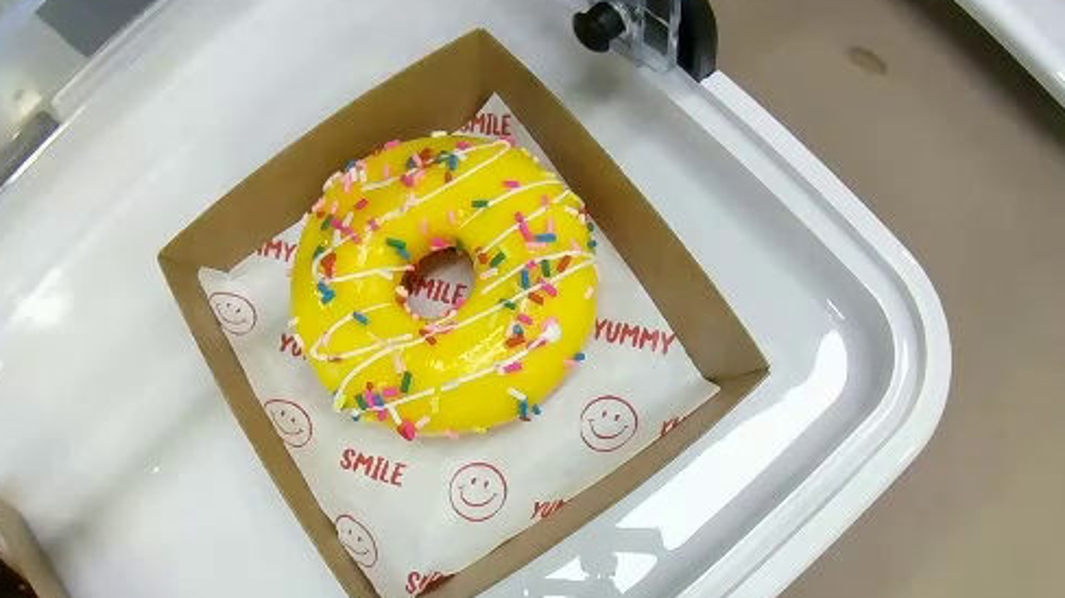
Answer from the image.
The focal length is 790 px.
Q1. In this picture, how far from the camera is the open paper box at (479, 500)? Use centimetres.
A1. 24.1 centimetres.

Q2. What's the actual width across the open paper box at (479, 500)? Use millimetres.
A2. 138 millimetres.

